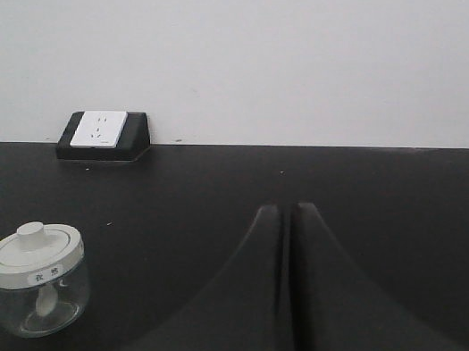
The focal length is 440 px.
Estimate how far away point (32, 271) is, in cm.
39.1
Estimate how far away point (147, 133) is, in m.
0.91
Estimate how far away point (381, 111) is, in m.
0.87
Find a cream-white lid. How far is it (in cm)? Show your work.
Location: (37, 254)
Edge pixels: (41, 223), (41, 284)
Apparent span = 284 - 223 = 61 px
Actual span ~ 5.7 cm
Depth = focal length * actual span / apparent span = 440 * 5.7 / 61 = 41.1 cm
